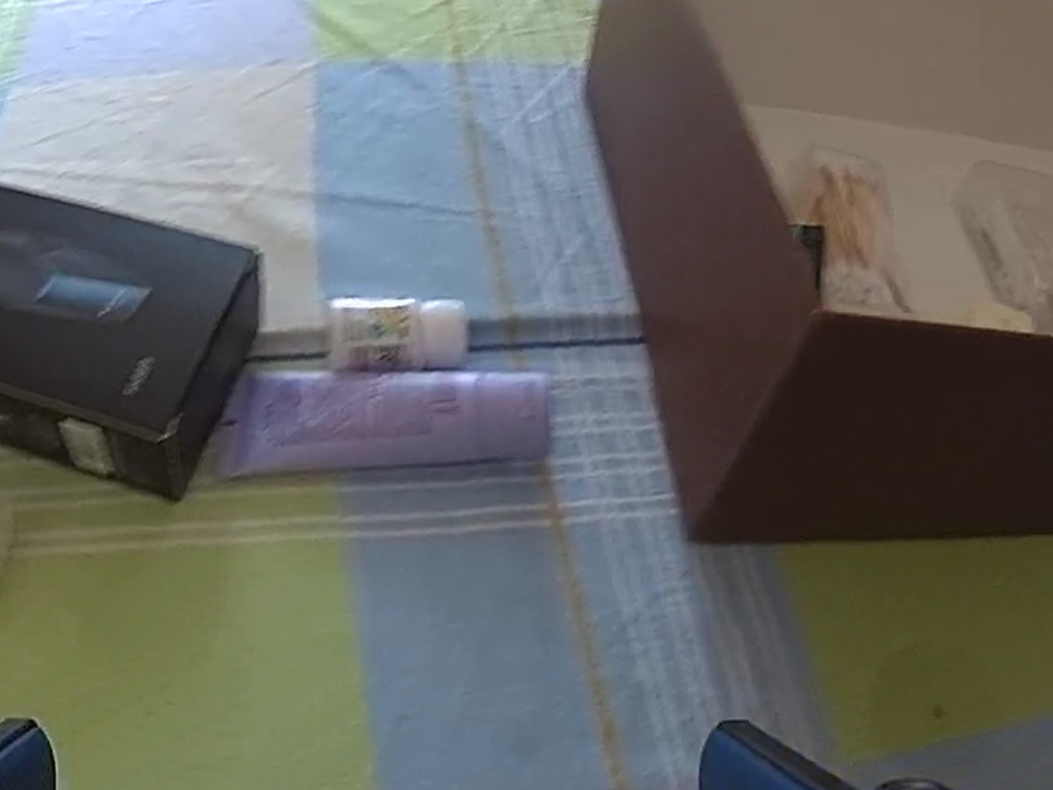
Edge to edge, the purple tube spans 3.0 centimeters.
The black FLYCO box has a depth from the camera of 30.8 centimeters.
Taking depth into account, the black FLYCO box near (82,337) and the purple tube near (288,418) are 7.4 centimeters apart.
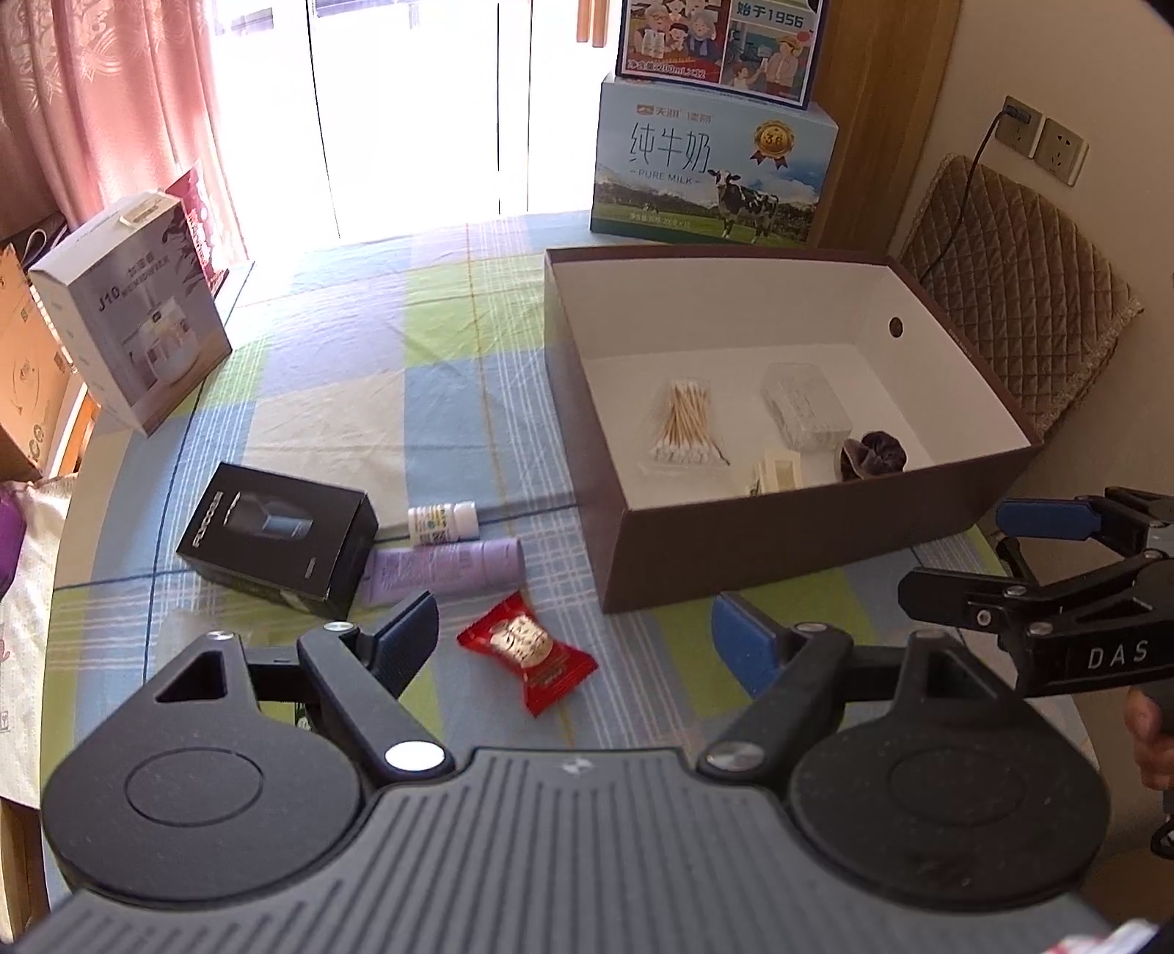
Edge to edge, the lilac tube near (486,564) spans 3.3 centimeters.
The lilac tube near (486,564) has a depth from the camera of 33.3 centimeters.
Taking depth into account, the red foil sachet near (552,667) and the lilac tube near (486,564) are 7.7 centimeters apart.
